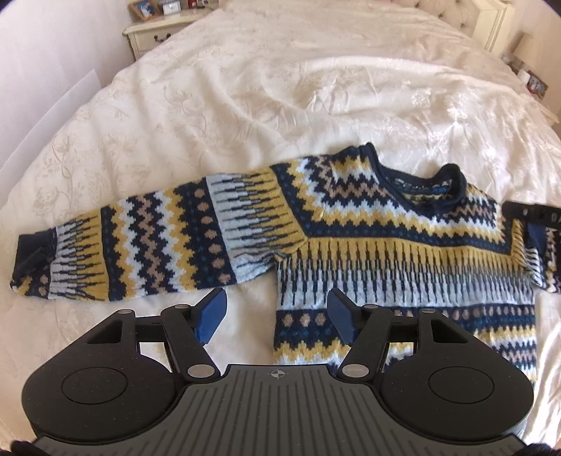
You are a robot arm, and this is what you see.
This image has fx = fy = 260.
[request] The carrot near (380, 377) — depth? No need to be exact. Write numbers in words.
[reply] not in the image
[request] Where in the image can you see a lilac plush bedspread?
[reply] not in this picture
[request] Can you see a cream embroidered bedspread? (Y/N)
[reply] Y
